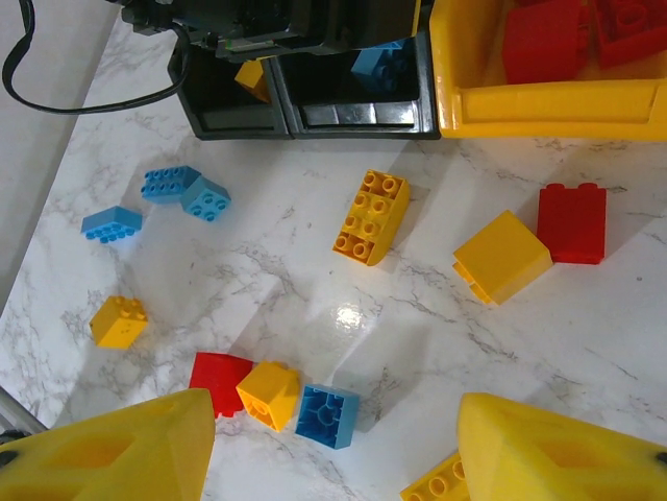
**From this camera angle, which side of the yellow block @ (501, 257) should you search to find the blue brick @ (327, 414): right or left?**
left

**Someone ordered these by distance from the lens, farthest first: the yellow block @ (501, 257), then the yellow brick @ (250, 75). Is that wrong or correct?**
wrong

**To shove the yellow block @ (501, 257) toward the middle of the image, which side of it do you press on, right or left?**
right

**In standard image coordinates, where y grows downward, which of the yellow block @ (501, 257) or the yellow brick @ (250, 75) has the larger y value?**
the yellow block

